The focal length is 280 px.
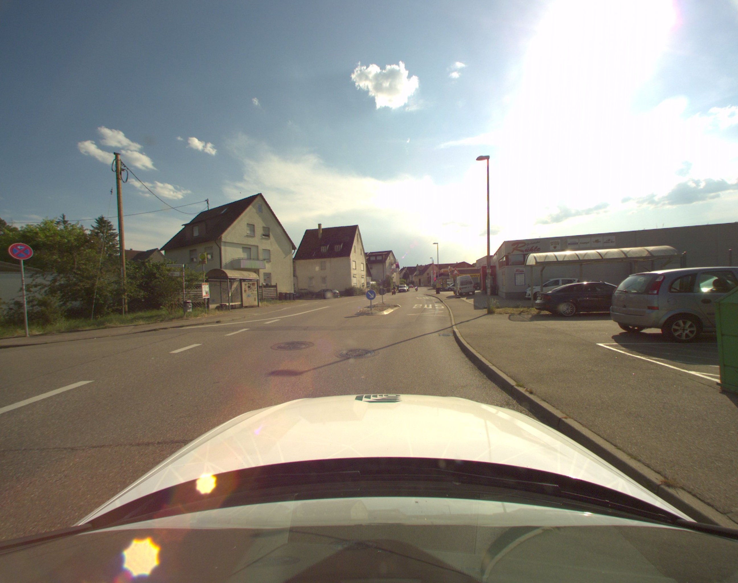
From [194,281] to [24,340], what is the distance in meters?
6.24

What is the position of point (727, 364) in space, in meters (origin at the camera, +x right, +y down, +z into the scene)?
(4.38, 0.92, 3.42)

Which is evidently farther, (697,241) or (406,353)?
(697,241)

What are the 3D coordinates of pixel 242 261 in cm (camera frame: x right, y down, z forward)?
(-1337, -286, 2798)

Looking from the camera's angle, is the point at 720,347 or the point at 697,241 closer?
the point at 720,347

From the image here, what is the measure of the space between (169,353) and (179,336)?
9.60 ft

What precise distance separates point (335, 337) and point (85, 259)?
48.6 feet

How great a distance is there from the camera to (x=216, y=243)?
1091 inches

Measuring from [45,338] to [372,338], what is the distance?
39.6 feet

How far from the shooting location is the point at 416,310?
18.3m

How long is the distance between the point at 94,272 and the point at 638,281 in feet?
71.0

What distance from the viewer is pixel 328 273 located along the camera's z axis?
4748cm

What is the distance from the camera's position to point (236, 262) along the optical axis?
28151mm

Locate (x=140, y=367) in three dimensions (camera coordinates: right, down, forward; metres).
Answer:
(-5.02, 1.64, 5.93)

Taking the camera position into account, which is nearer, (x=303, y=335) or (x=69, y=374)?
(x=69, y=374)

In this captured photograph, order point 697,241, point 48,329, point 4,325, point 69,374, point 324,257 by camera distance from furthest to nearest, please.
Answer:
point 324,257 > point 697,241 > point 4,325 > point 48,329 > point 69,374

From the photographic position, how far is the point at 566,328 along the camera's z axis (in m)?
8.43

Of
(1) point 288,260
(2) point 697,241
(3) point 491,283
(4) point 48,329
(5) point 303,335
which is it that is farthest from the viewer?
(1) point 288,260

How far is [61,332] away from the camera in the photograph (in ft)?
36.3

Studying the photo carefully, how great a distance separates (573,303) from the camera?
37.8 feet

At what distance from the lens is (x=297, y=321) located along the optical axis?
42.9 ft

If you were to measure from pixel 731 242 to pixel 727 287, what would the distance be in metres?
24.1

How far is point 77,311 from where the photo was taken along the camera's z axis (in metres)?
15.5
